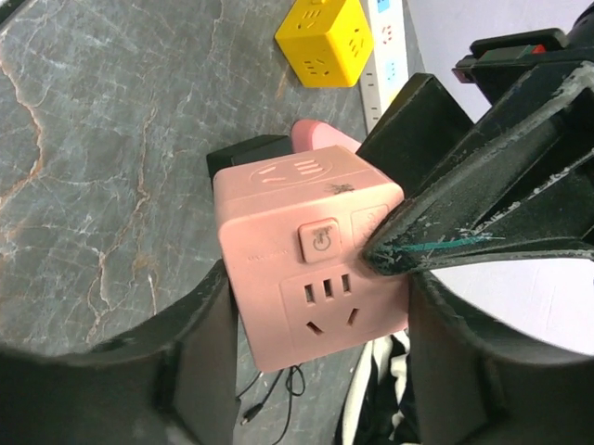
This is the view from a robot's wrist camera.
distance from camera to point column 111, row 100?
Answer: It's roughly 0.254 m from the lens.
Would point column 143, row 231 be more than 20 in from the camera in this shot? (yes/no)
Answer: no
